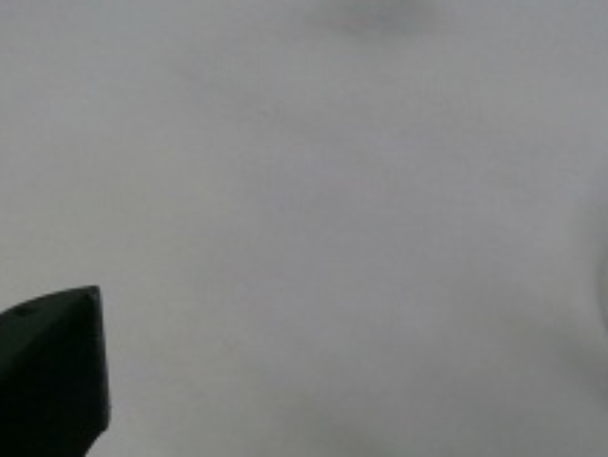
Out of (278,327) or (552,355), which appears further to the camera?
(278,327)

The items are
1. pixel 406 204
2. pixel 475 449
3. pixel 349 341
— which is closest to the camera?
pixel 475 449

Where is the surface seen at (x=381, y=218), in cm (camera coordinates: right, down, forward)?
(3.0, -0.4, 23.5)

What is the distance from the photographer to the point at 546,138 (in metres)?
0.244

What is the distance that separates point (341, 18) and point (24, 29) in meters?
0.180

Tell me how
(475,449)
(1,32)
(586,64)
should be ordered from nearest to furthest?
(475,449) → (586,64) → (1,32)

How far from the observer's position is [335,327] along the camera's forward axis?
210mm

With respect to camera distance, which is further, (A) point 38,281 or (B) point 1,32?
(B) point 1,32

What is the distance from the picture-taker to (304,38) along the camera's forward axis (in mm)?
310

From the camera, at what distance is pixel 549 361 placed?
0.189 meters

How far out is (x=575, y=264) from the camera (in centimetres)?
20.7

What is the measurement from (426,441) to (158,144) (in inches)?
6.87

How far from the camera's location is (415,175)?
245 mm

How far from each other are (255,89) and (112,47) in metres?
0.093

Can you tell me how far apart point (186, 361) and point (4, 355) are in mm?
144

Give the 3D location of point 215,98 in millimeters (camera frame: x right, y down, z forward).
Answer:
(-40, -60, 295)

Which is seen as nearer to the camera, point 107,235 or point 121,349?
point 121,349

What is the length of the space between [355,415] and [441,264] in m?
0.062

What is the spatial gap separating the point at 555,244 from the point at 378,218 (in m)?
0.064

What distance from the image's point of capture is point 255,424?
195 millimetres

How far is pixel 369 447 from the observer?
0.602ft

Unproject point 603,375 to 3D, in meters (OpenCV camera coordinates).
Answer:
(0.092, 0.045, 0.183)

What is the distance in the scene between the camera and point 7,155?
0.296 meters
